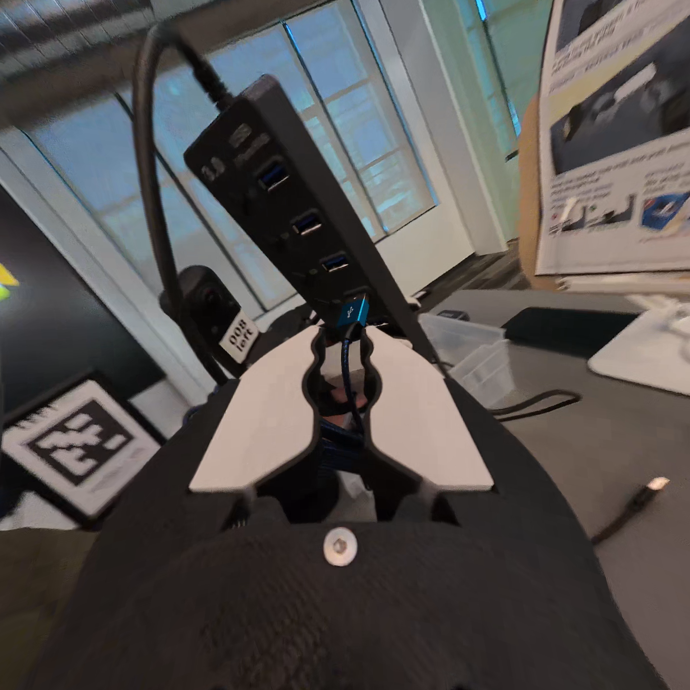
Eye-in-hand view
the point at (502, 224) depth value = 3.28 m
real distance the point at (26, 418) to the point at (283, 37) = 3.45 m
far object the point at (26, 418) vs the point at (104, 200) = The point at (104, 200)
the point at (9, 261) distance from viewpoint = 1.06 m
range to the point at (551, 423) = 0.36 m
